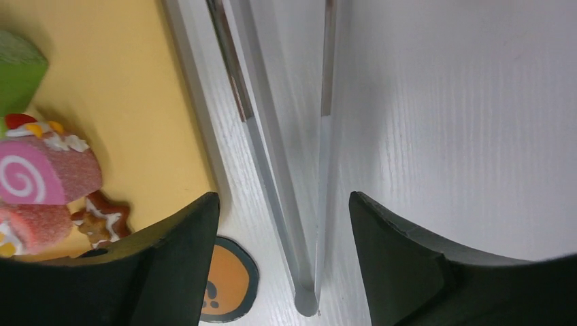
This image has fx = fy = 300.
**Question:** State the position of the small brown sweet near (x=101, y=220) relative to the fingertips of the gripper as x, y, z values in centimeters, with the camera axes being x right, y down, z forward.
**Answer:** (-13.8, 2.6, 7.0)

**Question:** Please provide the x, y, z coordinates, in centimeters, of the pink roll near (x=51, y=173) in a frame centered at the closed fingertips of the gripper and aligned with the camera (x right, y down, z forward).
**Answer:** (-15.2, -1.1, 4.1)

